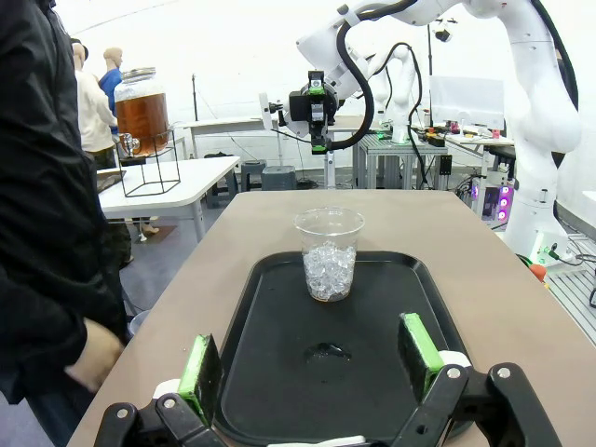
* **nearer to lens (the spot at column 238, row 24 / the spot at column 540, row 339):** spot at column 540, row 339
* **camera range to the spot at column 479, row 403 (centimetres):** 8.6
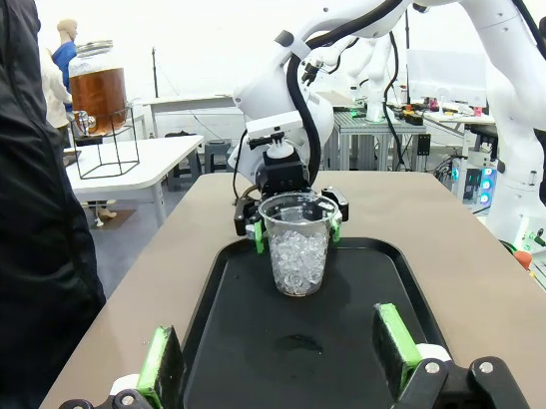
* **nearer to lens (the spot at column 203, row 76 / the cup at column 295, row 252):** cup at column 295, row 252
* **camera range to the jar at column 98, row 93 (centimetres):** 84.5
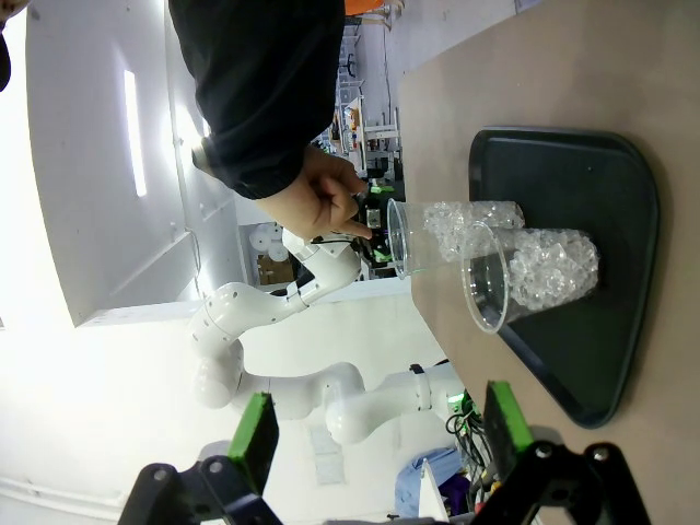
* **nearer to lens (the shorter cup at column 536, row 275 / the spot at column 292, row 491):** shorter cup at column 536, row 275
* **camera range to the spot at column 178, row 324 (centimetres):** 183.5
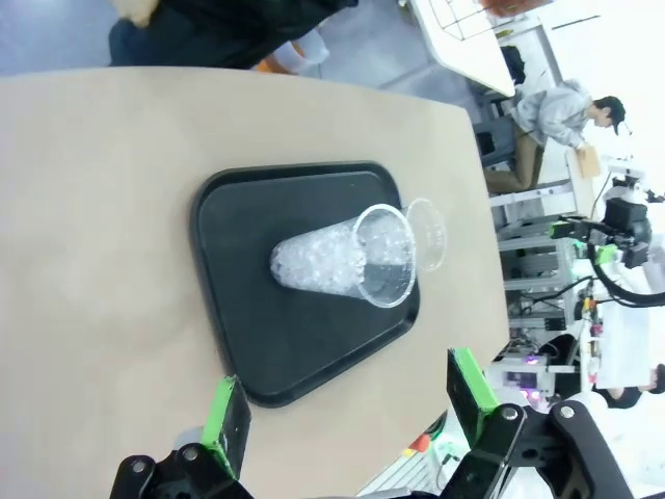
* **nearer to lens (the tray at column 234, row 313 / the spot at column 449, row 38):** tray at column 234, row 313
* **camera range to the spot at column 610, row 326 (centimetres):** 192.5
